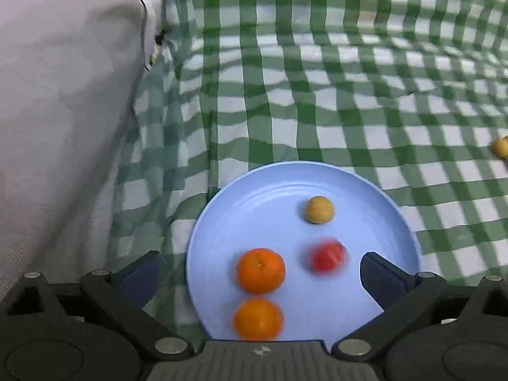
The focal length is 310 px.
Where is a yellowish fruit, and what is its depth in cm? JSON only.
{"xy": [319, 210], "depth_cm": 27.0}
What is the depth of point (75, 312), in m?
0.076
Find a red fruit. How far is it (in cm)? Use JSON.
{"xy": [328, 256], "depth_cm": 24.6}
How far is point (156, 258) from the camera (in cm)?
13.1
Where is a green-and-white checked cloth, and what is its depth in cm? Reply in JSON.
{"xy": [357, 89], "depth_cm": 39.7}
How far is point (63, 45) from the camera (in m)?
0.217
